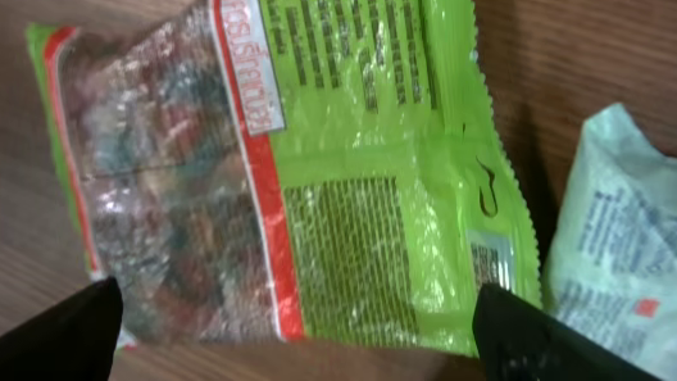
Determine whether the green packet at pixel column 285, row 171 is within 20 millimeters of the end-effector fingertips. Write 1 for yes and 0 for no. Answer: 0
